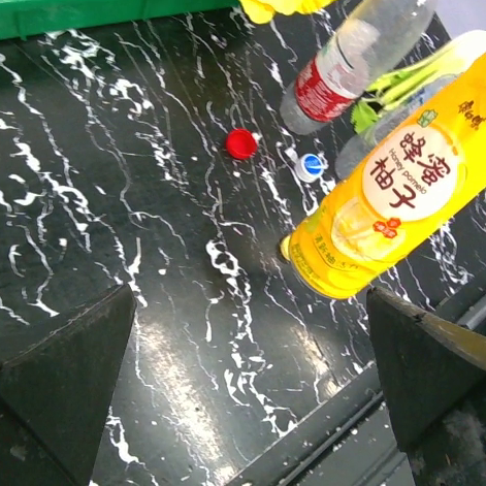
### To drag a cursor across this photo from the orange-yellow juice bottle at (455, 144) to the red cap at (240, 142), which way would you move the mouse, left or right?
left

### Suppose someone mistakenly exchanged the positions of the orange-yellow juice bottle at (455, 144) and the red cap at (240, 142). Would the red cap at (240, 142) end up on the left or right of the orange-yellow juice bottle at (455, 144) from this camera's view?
right

